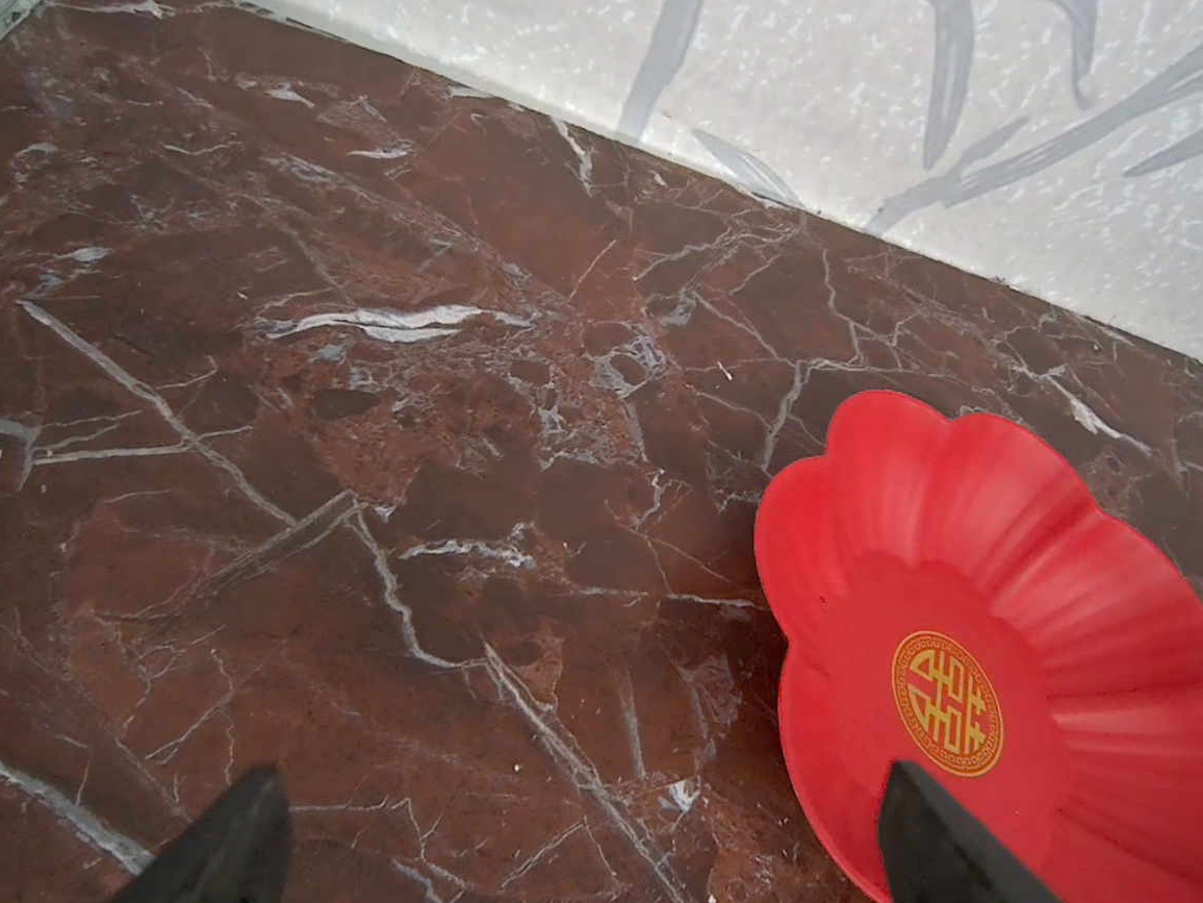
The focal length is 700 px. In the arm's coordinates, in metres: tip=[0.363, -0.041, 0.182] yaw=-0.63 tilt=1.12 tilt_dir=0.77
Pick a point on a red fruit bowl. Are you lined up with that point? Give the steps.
Red fruit bowl: at (999, 634)
Going straight down, the gripper lands at: (404, 891)
Offset right in the picture ≈ 0.283 m
Offset up in the picture ≈ 0.102 m
Picture right, in the arm's axes = (cos(yaw), sin(yaw)) = (cos(-0.63), sin(-0.63)) = (0.808, -0.589)
Picture up, in the arm's axes = (-sin(yaw), cos(yaw)) = (0.589, 0.808)
Move = offset right × picture right + offset up × picture up = 0.283 × (0.808, -0.589) + 0.102 × (0.589, 0.808) = (0.289, -0.084) m
Goal = tip + move = (0.363, -0.041) + (0.289, -0.084) = (0.652, -0.125) m
Length of the move = √(0.289² + (-0.084)²) = 0.301 m
Lined up (within 0.02 m)? 0.301 ≥ 0.02, so no
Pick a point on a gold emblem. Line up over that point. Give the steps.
Gold emblem: at (944, 696)
Going straight down, the gripper lands at: (404, 891)
Offset right in the picture ≈ 0.237 m
Offset up in the picture ≈ 0.072 m
Picture right, in the arm's axes = (cos(yaw), sin(yaw)) = (cos(-0.63), sin(-0.63)) = (0.808, -0.589)
Picture up, in the arm's axes = (-sin(yaw), cos(yaw)) = (0.589, 0.808)
Move = offset right × picture right + offset up × picture up = 0.237 × (0.808, -0.589) + 0.072 × (0.589, 0.808) = (0.234, -0.081) m
Goal = tip + move = (0.363, -0.041) + (0.234, -0.081) = (0.597, -0.122) m
Length of the move = √(0.234² + (-0.081)²) = 0.248 m
Lined up before moving (within 0.02 m)? 0.248 ≥ 0.02, so no
